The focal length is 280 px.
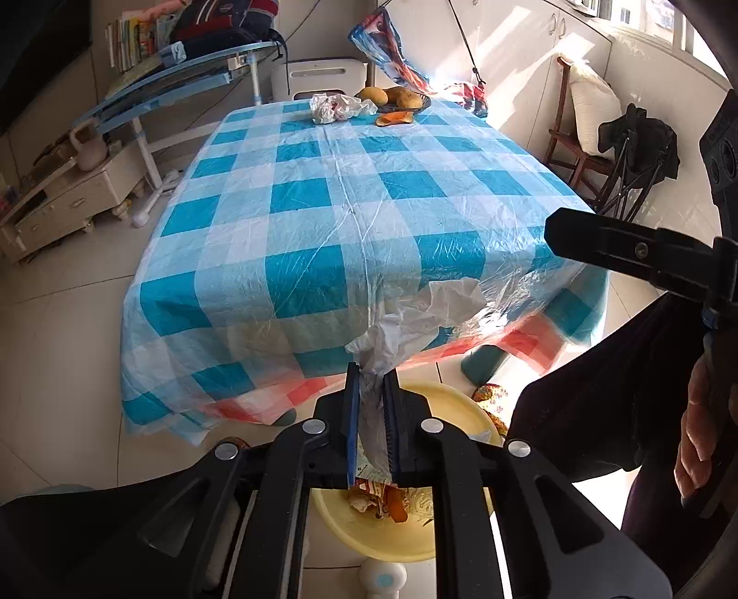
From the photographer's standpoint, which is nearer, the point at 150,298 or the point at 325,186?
the point at 150,298

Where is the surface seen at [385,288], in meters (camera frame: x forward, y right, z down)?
(0.207, 0.014, -0.008)

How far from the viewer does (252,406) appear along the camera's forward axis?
31.1 cm

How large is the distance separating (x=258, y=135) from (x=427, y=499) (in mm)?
619

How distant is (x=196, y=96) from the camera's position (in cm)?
88.5

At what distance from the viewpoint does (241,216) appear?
22.6 centimetres

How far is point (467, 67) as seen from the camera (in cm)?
78.7

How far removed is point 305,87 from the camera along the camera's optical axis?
0.823 m

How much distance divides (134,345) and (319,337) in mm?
171

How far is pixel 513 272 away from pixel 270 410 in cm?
32.7

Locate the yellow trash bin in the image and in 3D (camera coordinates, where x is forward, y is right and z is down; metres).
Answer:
(456,406), at (0.319, 0.109, 0.131)

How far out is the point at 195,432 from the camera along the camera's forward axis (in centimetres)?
35.6

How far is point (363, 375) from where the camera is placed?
110 mm

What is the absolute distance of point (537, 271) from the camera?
0.236 meters

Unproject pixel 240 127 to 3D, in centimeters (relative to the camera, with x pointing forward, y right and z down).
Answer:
(38.4, -21.6, -29.3)

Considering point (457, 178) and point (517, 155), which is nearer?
point (457, 178)

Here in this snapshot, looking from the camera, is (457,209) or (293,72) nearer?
(457,209)

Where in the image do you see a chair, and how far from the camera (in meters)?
[567, 140], 0.918 meters

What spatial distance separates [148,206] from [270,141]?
107.2cm

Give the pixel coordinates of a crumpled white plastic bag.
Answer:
[415,317]
